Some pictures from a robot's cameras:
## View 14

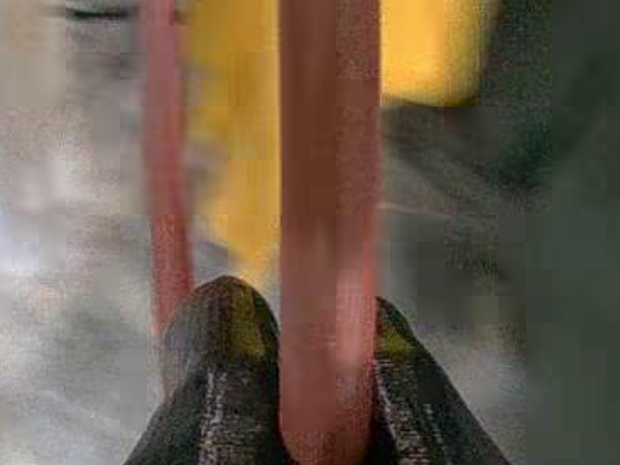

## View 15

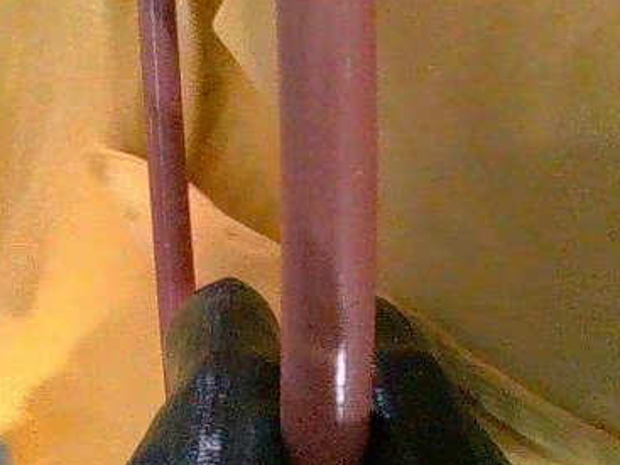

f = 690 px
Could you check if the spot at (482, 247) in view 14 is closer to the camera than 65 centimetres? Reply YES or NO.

NO

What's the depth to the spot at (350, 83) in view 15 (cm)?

6.1 centimetres

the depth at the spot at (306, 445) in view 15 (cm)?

6.0 centimetres

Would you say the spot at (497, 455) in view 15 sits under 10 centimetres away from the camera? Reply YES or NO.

YES

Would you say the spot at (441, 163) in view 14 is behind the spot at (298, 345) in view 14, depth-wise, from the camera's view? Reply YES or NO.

YES

